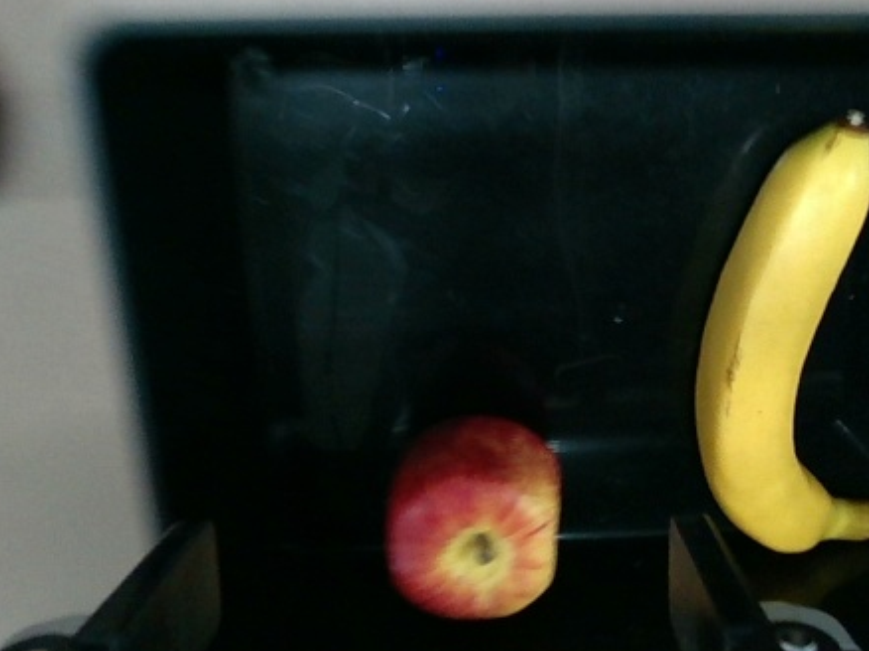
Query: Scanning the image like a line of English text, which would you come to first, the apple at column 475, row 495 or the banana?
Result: The apple
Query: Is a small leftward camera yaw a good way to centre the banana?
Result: No
